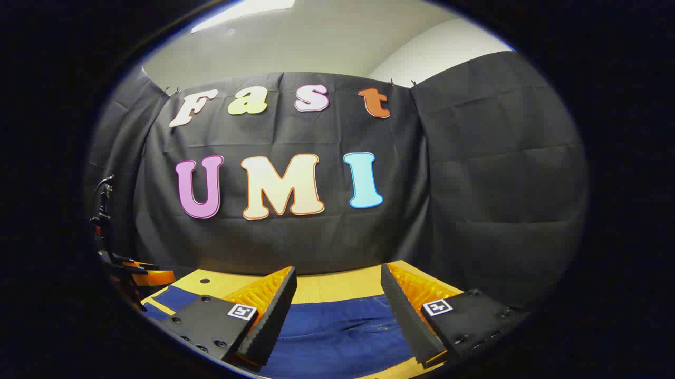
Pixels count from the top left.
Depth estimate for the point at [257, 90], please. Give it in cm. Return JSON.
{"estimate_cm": 74}
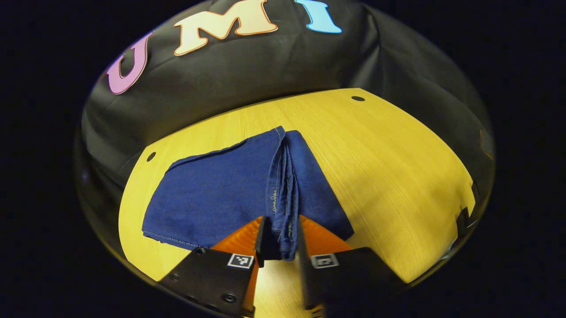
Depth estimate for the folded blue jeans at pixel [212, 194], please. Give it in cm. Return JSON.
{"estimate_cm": 20}
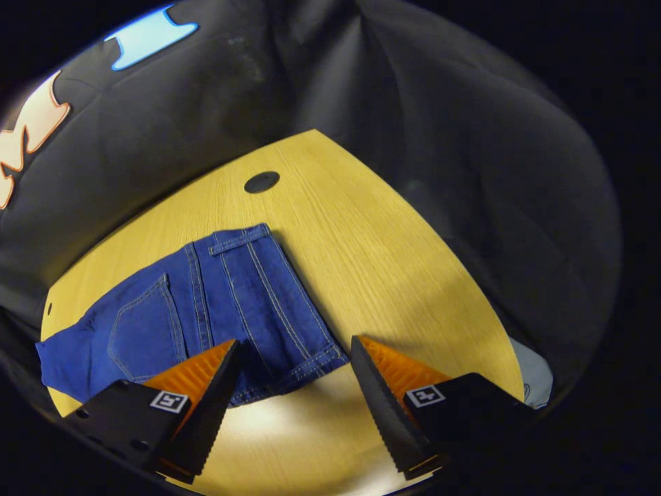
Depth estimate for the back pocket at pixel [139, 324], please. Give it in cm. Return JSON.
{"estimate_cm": 14}
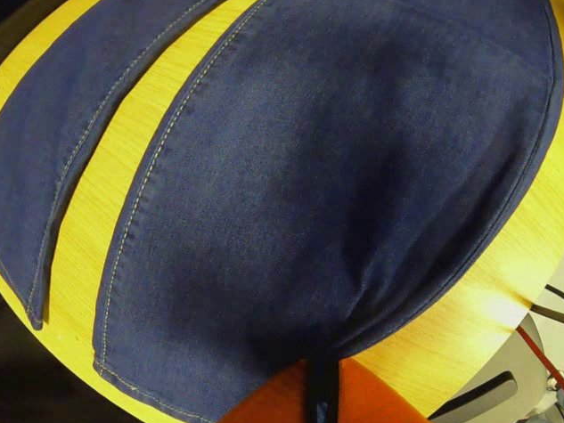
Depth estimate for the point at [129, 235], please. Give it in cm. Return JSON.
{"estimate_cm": 13}
